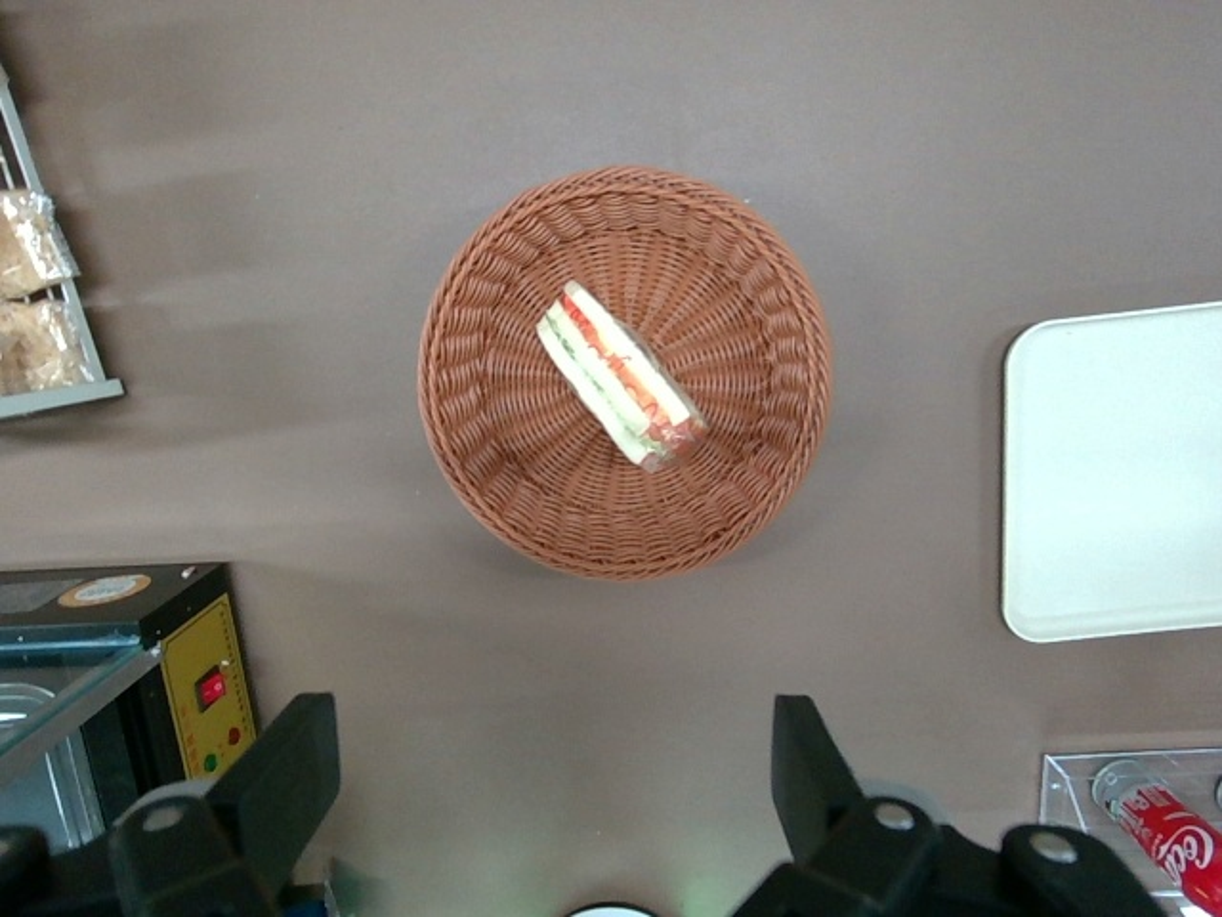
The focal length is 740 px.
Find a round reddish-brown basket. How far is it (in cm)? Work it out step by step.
Location: (499, 440)
Edges: (419, 374), (831, 374)
Apparent span = 831 - 419 = 412 px
Physical span ~ 29.2 cm
Distance from the camera = focal length * physical span / apparent span = 740 * 29.2 / 412 = 52.4 cm
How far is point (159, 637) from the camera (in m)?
0.521
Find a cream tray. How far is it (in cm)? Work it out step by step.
Location: (1119, 480)
Edges: (1111, 314), (1111, 635)
Apparent span = 635 - 314 = 321 px
Physical span ~ 26.4 cm
Distance from the camera = focal length * physical span / apparent span = 740 * 26.4 / 321 = 60.9 cm
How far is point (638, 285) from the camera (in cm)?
55.0
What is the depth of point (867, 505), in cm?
60.0
